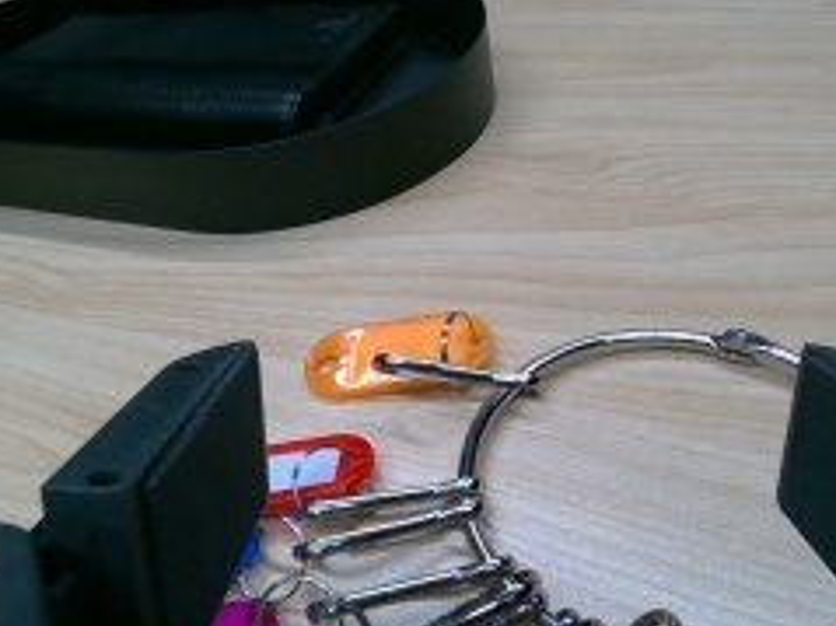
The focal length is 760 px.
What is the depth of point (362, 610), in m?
0.14
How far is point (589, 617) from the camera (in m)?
0.14
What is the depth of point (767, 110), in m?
0.26
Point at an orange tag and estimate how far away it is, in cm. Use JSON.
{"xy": [449, 337], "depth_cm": 17.9}
